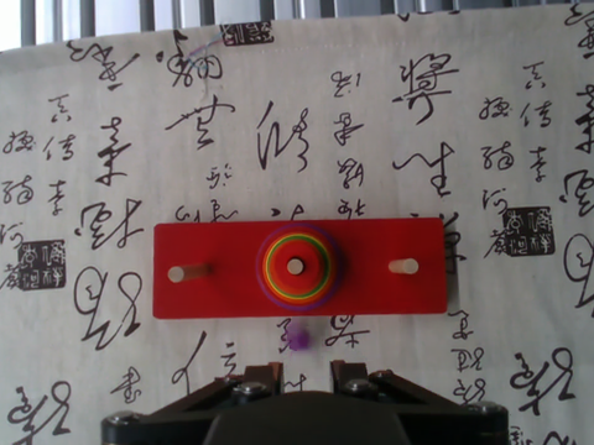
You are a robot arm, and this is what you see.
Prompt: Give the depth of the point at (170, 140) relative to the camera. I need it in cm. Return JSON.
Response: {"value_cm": 36.2}

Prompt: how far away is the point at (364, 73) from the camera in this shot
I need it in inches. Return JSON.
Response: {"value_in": 14.1}

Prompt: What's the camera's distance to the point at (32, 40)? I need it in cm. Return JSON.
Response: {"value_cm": 37.4}

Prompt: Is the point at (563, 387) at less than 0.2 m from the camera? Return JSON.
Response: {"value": false}

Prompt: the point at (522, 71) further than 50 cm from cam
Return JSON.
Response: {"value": false}

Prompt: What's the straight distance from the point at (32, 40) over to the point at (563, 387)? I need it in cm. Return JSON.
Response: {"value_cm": 40.1}

